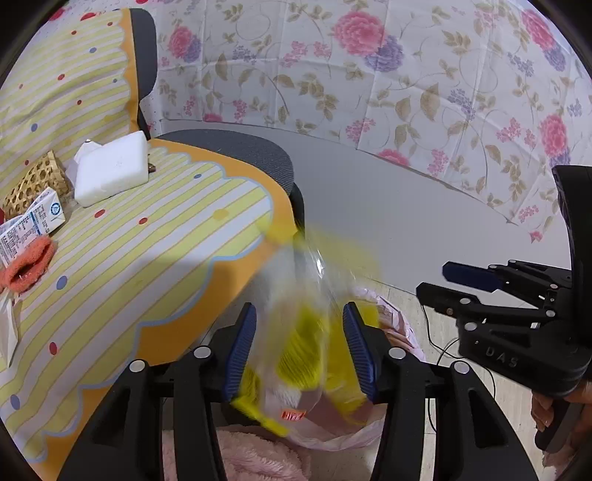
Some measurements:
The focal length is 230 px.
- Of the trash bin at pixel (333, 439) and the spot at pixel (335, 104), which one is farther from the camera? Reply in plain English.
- the spot at pixel (335, 104)
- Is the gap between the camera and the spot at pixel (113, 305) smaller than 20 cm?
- yep
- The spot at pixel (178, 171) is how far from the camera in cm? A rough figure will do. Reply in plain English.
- About 23 cm.
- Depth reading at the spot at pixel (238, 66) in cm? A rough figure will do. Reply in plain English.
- Maybe 41 cm.
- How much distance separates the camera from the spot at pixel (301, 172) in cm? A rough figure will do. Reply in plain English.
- 57 cm from the camera.
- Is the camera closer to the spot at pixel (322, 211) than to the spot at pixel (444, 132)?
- nope
